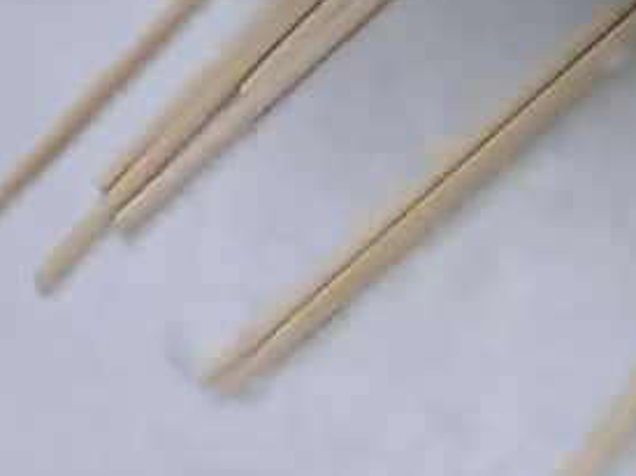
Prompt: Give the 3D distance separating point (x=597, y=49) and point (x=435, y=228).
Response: 5.2 cm

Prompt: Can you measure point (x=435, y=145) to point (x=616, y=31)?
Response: 4.6 cm

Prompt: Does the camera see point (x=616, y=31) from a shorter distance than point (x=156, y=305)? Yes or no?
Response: yes

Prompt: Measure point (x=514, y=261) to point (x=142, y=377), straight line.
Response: 10.7 cm

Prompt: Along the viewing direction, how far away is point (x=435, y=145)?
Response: 24.6 cm

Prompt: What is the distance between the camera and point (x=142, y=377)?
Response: 27.7 cm

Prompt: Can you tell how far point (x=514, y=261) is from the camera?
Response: 22.7 cm

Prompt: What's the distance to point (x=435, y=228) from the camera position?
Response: 24.0 cm

